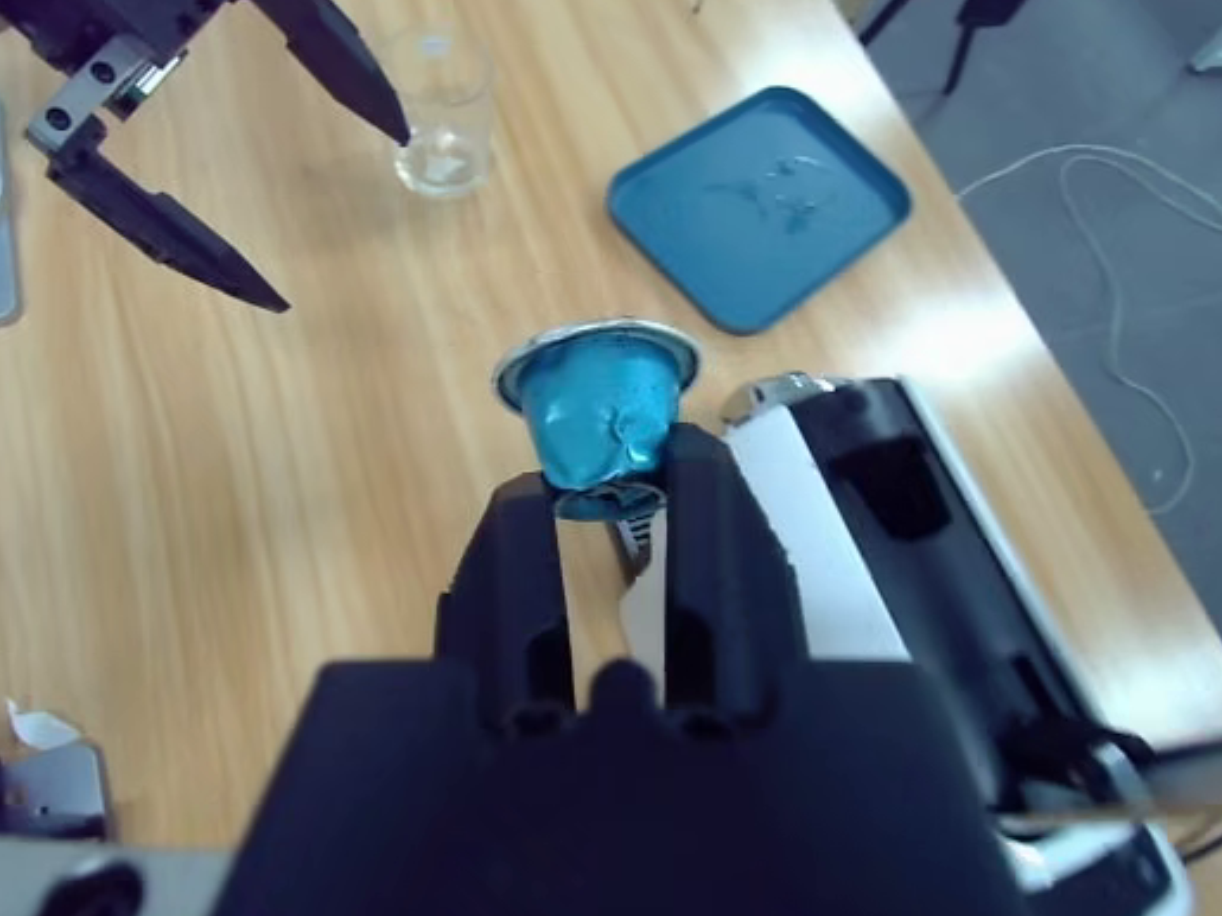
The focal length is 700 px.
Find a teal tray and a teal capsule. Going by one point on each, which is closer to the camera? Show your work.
Teal tray: pixel (762, 205), depth ~ 57.1 cm
Teal capsule: pixel (599, 402), depth ~ 11.5 cm
Compare the depths: 11.5 < 57.1
Closer to the camera: teal capsule
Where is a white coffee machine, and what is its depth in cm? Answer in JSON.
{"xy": [907, 520], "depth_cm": 23.2}
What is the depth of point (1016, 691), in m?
0.21
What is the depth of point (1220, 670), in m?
0.50
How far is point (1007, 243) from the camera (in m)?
1.75
